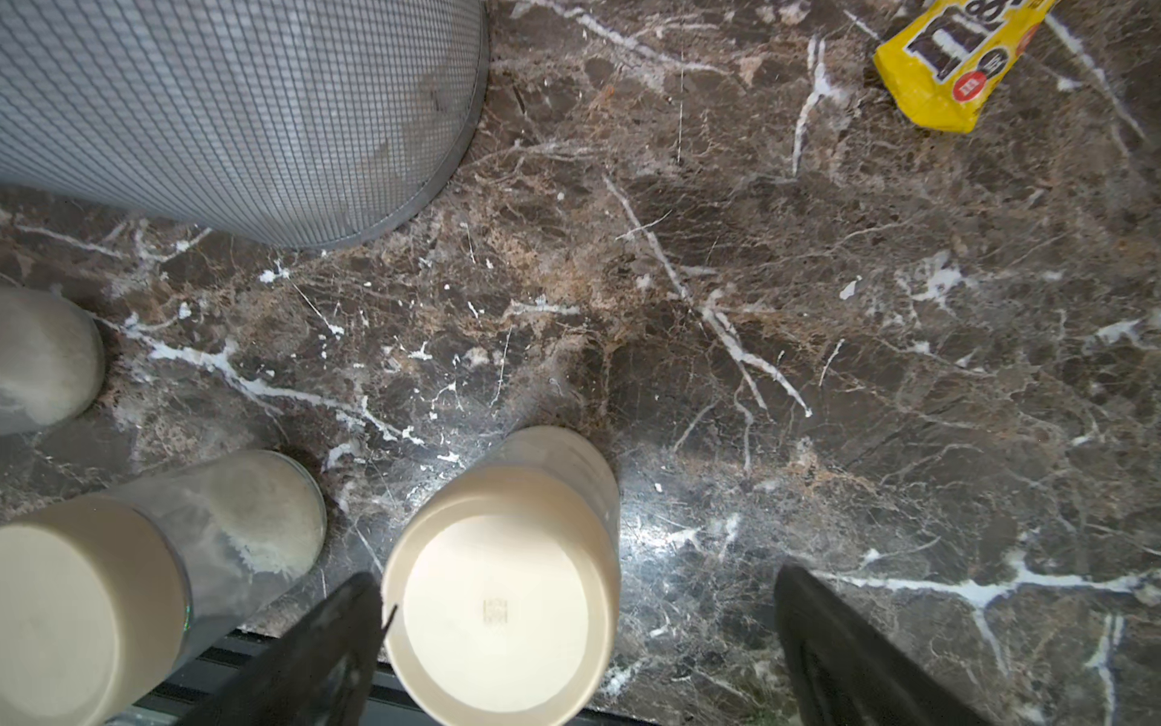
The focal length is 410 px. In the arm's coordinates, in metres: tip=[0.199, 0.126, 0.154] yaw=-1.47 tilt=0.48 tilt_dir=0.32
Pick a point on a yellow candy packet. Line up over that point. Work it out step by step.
Yellow candy packet: at (948, 63)
Spot straight below the gripper: (593, 525)
Gap right in the image ≈ 0.169 m
Gap up in the image ≈ 0.192 m
Image right, in the arm's axes = (cos(yaw), sin(yaw)) = (cos(-1.47), sin(-1.47)) = (0.101, -0.995)
Image up, in the arm's axes = (-sin(yaw), cos(yaw)) = (0.995, 0.101)
Move = gap right · image right + gap up · image up = 0.169 · (0.101, -0.995) + 0.192 · (0.995, 0.101) = (0.208, -0.149) m
Goal = tip + move = (0.199, 0.126) + (0.208, -0.149) = (0.407, -0.023) m
Length of the move = √(0.208² + (-0.149)²) = 0.256 m
Lined up before moving (within 0.02 m)? 0.256 ≥ 0.02, so no
